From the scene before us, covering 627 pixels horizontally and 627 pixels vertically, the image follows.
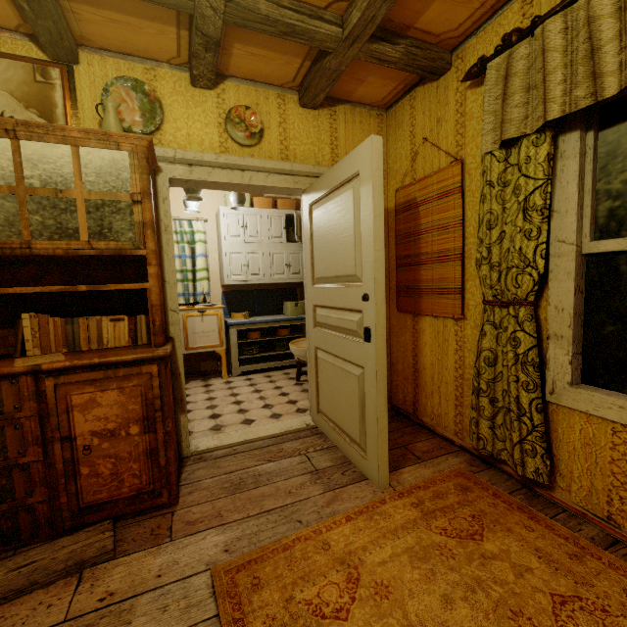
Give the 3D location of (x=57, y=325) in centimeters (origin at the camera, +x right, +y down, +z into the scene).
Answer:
(-154, 7, 189)

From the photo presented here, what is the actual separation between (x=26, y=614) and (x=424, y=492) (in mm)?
1970

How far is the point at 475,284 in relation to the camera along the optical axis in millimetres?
2195

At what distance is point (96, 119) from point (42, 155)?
650mm

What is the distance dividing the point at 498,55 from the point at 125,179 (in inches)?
88.8

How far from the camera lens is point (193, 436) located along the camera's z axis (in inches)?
110

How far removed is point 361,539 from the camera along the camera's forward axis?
1.59m

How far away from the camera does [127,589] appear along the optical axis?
4.55 ft

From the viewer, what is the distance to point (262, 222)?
4.73m

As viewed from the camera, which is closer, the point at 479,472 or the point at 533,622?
the point at 533,622

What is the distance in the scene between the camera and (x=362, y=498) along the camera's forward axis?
75.3 inches

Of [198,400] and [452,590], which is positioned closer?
[452,590]

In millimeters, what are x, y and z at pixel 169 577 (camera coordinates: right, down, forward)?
(-657, 1208, 1435)

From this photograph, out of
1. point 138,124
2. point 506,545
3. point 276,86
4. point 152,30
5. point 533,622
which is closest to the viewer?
point 533,622

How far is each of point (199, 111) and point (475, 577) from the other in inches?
128

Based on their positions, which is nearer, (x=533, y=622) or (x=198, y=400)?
(x=533, y=622)

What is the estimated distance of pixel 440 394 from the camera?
258 cm

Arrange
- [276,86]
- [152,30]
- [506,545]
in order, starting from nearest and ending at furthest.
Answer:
[506,545], [152,30], [276,86]

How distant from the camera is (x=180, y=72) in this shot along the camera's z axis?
229 cm

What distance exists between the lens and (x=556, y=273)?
5.56ft

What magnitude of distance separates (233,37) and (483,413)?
2.95 metres

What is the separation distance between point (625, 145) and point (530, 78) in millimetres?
566

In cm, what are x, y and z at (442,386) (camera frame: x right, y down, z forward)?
(105, 59, 255)
